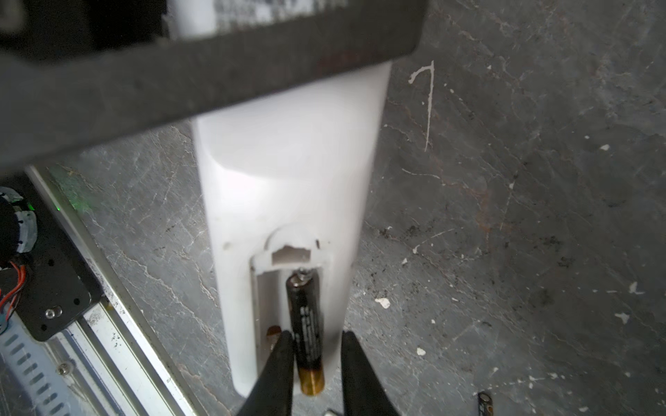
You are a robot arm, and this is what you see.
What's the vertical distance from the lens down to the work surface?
The camera is at 8.1 in.

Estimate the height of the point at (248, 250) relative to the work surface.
It's 5.5 in up.

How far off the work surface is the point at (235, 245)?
Its height is 5.5 in.

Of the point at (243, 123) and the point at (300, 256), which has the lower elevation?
The point at (300, 256) is lower.

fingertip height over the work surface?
The drop is 4.5 in.

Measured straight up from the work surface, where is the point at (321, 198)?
It's 5.5 in up.

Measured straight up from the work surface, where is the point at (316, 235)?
It's 5.3 in up.

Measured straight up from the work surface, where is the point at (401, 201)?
It's 0.0 in up.

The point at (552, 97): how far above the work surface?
It's 0.0 in up.

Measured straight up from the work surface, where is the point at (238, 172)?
It's 5.8 in up.

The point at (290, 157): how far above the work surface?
It's 5.8 in up.

